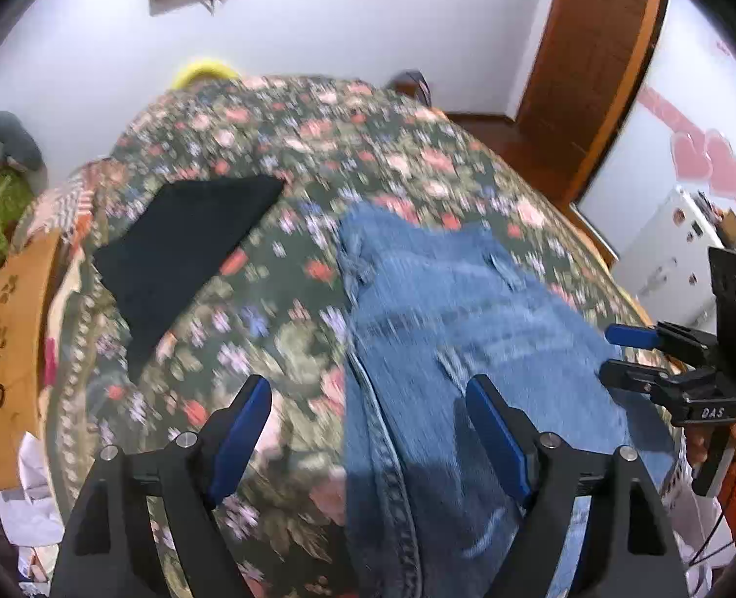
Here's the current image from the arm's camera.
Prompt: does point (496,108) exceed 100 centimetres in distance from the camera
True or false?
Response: True

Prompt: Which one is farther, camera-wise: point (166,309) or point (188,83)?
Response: point (188,83)

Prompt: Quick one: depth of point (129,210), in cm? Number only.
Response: 35.0

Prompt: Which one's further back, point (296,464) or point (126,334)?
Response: point (126,334)

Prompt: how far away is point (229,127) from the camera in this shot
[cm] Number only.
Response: 42.8

